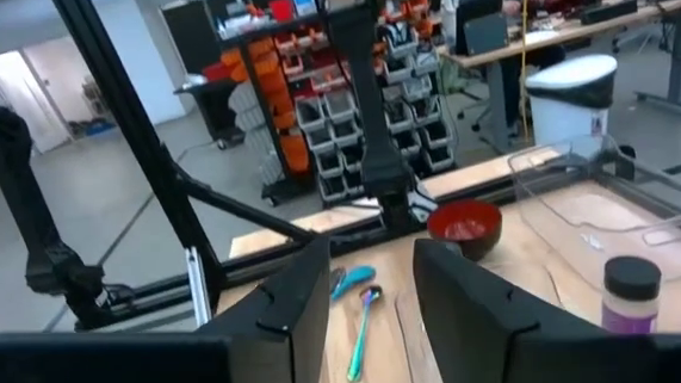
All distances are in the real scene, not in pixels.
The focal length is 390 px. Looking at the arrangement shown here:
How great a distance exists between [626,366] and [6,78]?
19.840 ft

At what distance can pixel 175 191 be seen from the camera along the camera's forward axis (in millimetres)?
623

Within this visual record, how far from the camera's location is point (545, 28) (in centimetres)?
224.1

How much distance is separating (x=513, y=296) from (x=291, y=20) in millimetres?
2222

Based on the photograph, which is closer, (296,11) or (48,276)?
(48,276)

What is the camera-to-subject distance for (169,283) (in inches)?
28.85

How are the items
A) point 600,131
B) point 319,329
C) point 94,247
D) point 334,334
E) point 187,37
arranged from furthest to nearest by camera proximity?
point 187,37 > point 94,247 > point 600,131 > point 334,334 > point 319,329

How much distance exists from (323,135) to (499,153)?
1.232m

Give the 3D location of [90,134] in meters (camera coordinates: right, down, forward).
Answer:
(-3.228, -0.738, 4.845)

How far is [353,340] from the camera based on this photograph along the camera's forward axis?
539 mm

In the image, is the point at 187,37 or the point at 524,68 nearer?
the point at 524,68

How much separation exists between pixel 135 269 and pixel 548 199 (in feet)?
8.478

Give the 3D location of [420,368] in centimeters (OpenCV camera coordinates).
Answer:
(9.8, 21.7, 47.5)

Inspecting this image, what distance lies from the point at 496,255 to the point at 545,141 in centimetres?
184.5

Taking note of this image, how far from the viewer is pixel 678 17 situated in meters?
2.312

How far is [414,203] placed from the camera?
29.37 inches

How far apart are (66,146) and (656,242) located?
586.4cm

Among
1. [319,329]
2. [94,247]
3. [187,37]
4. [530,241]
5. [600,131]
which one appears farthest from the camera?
[187,37]

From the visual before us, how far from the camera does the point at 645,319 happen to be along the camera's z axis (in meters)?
0.381

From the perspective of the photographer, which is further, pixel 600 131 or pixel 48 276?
pixel 600 131

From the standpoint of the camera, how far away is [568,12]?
7.612ft

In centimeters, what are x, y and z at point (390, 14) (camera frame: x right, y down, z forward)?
(27.1, -95.8, 207.4)

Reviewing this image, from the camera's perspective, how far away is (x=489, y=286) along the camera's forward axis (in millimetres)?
74
